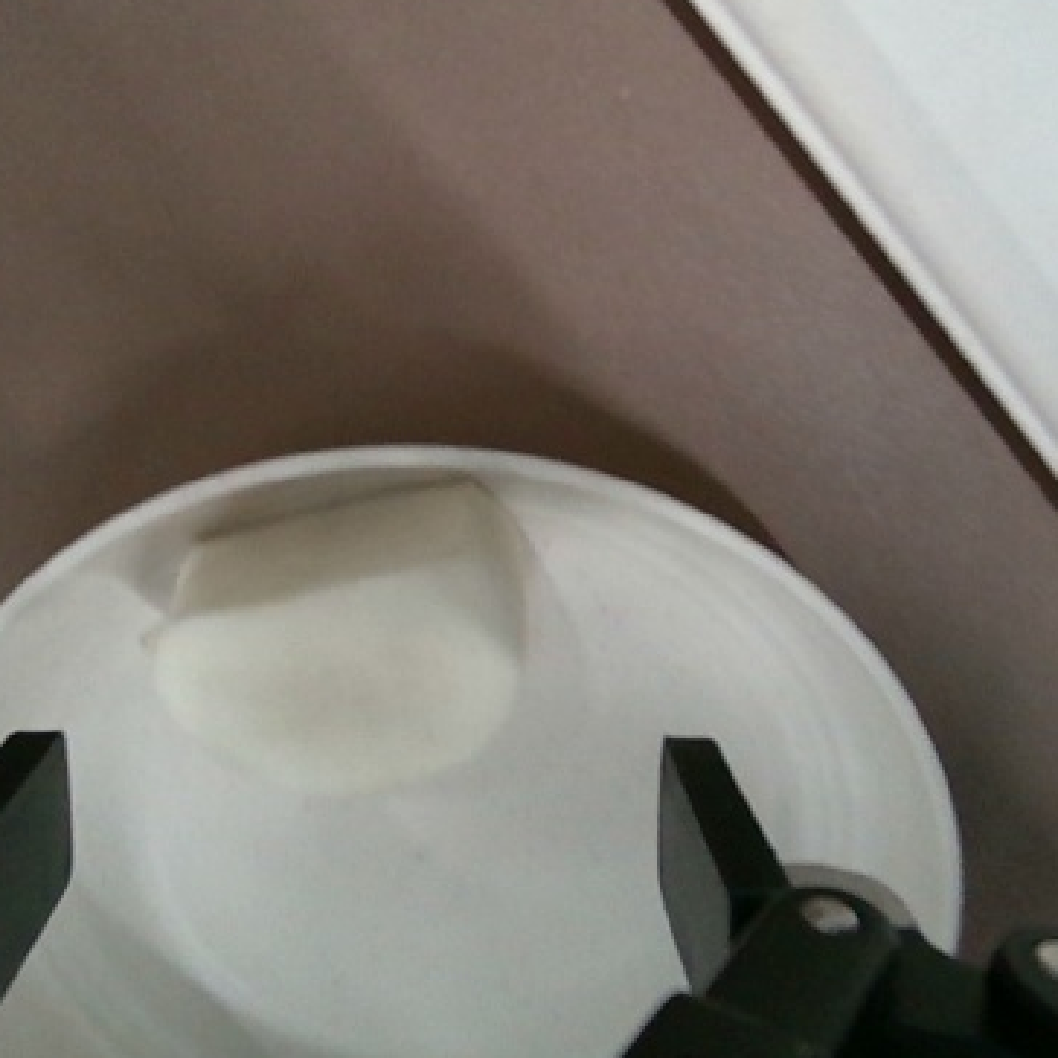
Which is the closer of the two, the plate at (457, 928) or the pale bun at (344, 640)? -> The pale bun is the nearer one.
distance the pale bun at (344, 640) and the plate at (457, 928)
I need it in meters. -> Roughly 0.082 meters in a straight line.
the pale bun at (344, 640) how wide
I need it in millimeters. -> Just about 67 millimeters.
